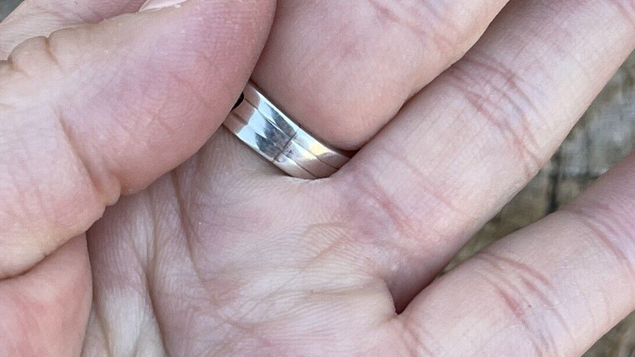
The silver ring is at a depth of 18 cm.
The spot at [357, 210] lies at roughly 18 cm from the camera.
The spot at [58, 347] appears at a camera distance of 17 cm.
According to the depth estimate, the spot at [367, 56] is 18 cm from the camera.
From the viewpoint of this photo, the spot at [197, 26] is 16 cm away.
